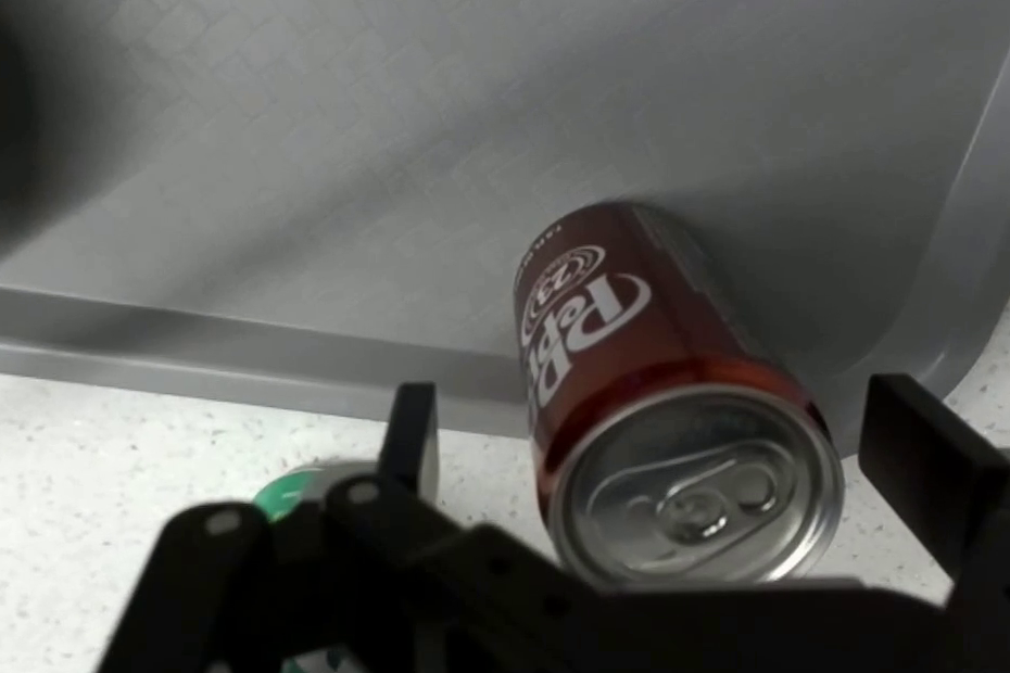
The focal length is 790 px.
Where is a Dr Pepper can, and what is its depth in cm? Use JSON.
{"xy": [647, 353], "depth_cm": 14.8}
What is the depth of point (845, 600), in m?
0.09
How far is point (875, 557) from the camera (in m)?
0.29
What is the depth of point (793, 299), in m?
0.24
